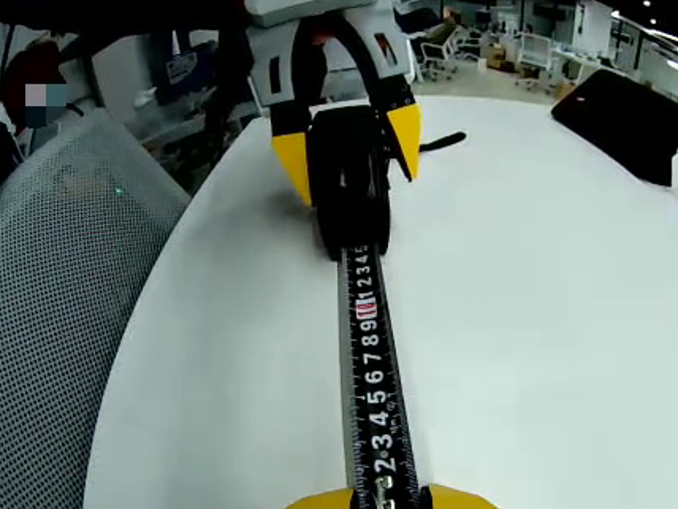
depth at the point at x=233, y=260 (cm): 23
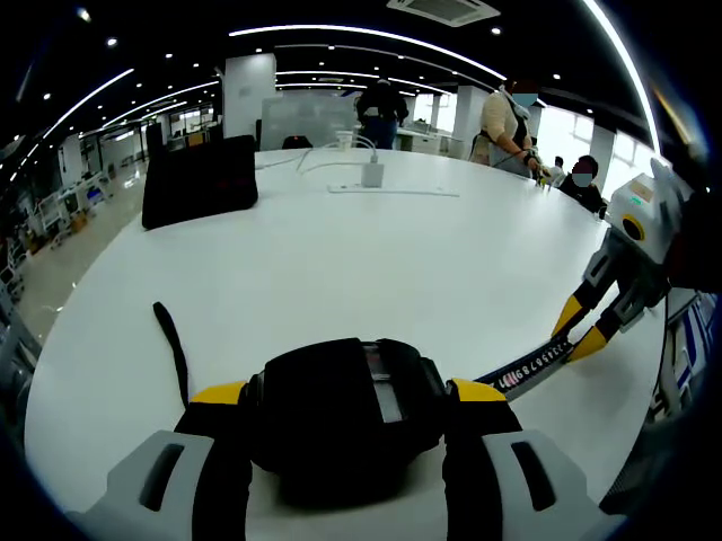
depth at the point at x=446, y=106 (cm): 483
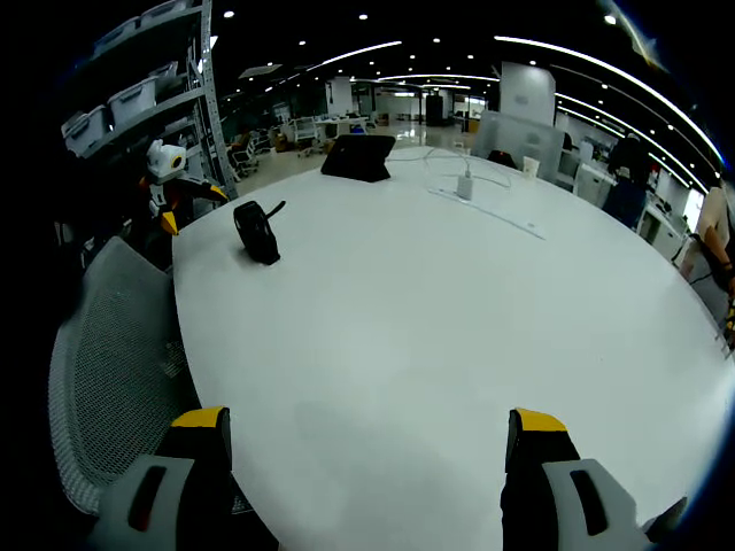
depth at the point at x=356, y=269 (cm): 32
